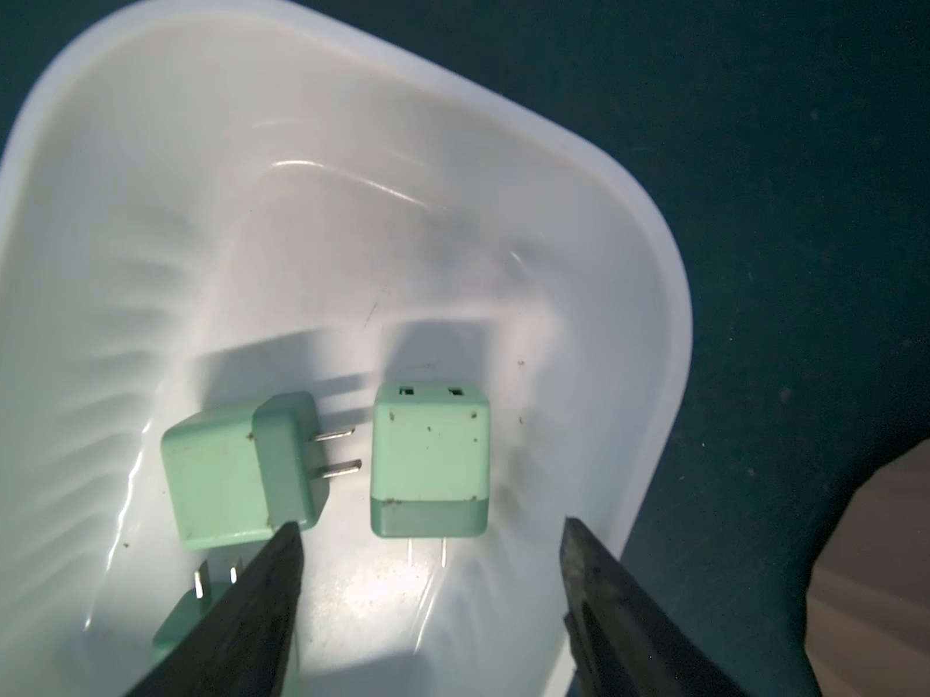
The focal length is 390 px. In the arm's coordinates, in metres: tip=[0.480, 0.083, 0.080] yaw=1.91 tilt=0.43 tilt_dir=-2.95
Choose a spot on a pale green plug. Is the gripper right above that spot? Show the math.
Pale green plug: at (430, 468)
Spot straight below the gripper: (431, 490)
Gap right in the image ≈ 0.000 m
Gap up in the image ≈ 0.007 m
Image right, in the arm's axes = (cos(yaw), sin(yaw)) = (cos(1.91), sin(1.91)) = (-0.333, 0.943)
Image up, in the arm's axes = (-sin(yaw), cos(yaw)) = (-0.943, -0.333)
Move = gap right · image right + gap up · image up = 0.000 · (-0.333, 0.943) + 0.007 · (-0.943, -0.333) = (-0.007, -0.002) m
Target = tip + move = (0.480, 0.083) + (-0.007, -0.002) = (0.473, 0.081) m
Distance to move = √((-0.007)² + (-0.002)²) = 0.007 m
Lined up (within 0.02 m)? 0.007 < 0.02, so yes
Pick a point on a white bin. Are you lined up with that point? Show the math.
White bin: at (275, 211)
Spot straight below the gripper: (431, 490)
Gap right in the image ≈ -0.058 m
Gap up in the image ≈ 0.093 m
Image right, in the arm's axes = (cos(yaw), sin(yaw)) = (cos(1.91), sin(1.91)) = (-0.333, 0.943)
Image up, in the arm's axes = (-sin(yaw), cos(yaw)) = (-0.943, -0.333)
Move = gap right · image right + gap up · image up = -0.058 · (-0.333, 0.943) + 0.093 · (-0.943, -0.333) = (-0.068, -0.086) m
Target = tip + move = (0.480, 0.083) + (-0.068, -0.086) = (0.412, -0.003) m
Distance to move = √((-0.068)² + (-0.086)²) = 0.110 m
Lined up (within 0.02 m)? 0.110 ≥ 0.02, so no
